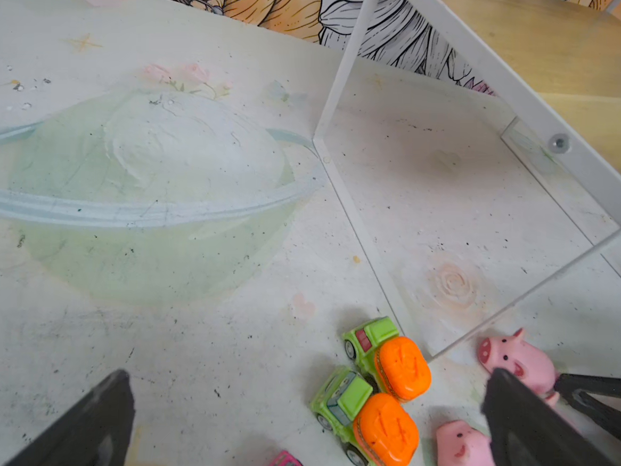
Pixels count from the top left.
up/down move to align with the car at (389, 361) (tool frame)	down 8 centimeters
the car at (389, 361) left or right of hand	right
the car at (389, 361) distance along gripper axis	8 centimeters
